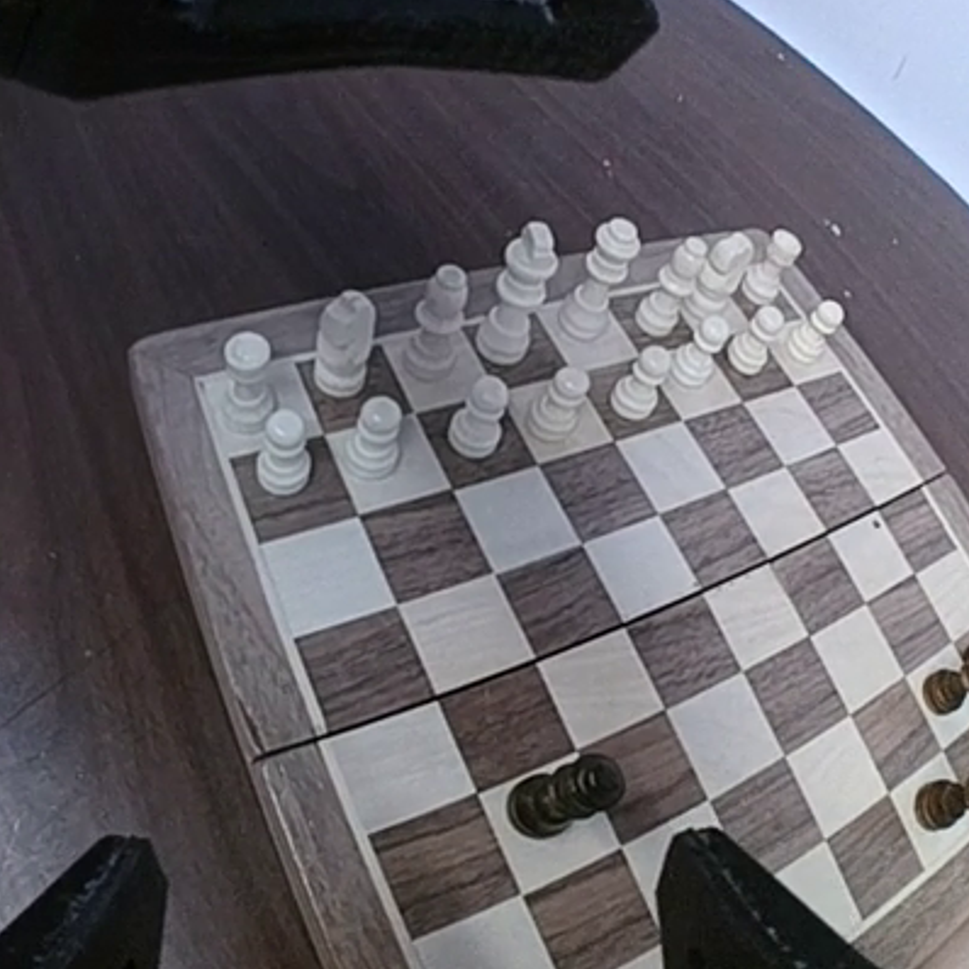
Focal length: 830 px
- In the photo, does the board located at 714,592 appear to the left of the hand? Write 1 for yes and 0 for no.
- 0
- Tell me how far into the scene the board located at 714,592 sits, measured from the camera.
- The distance from the camera to the board located at 714,592 comes out to 24.4 cm.
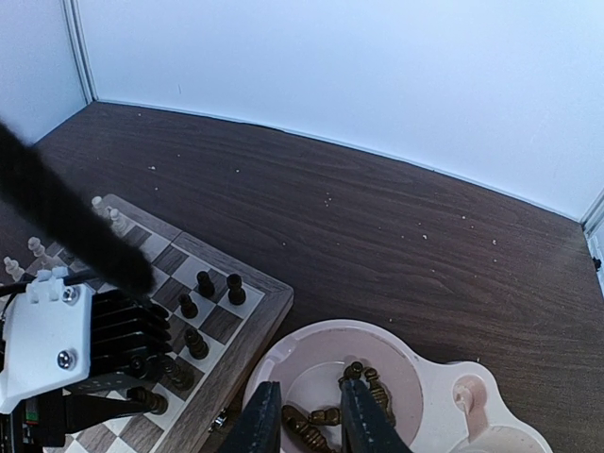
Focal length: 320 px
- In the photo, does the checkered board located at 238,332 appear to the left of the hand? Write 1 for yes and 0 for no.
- 1
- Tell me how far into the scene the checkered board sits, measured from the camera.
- The distance from the camera to the checkered board comes out to 26.9 cm.
